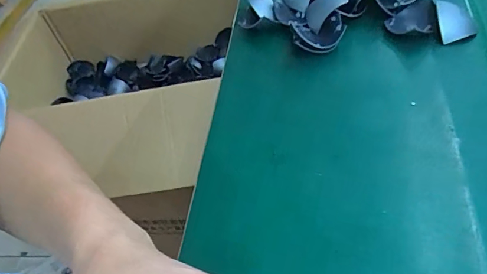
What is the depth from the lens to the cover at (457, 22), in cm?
44.8
